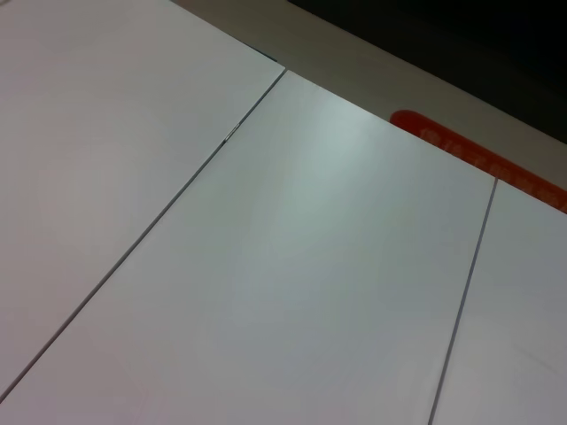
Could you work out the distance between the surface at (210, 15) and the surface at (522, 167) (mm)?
1309 mm
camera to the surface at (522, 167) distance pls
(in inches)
80.6 in
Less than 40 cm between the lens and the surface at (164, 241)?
nope
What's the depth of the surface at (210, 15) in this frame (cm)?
206.0 cm
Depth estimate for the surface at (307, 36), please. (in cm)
215.0 cm
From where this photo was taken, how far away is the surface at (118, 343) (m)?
0.562 m
